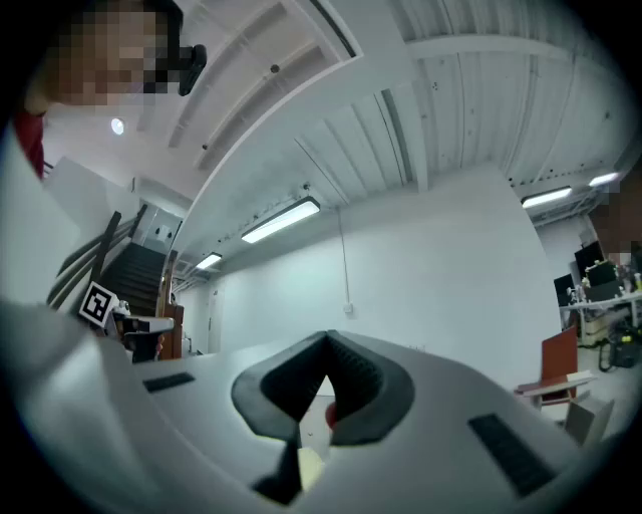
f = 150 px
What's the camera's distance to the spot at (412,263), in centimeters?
Approximately 129.2 centimeters.
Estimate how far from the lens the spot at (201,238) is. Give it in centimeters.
That's 241.7 centimeters.
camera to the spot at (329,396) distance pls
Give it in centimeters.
About 75.1 centimeters from the camera.
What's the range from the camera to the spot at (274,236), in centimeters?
259.5 centimeters or so.
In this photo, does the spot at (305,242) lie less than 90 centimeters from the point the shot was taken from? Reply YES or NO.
NO
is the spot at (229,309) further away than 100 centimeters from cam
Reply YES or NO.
YES
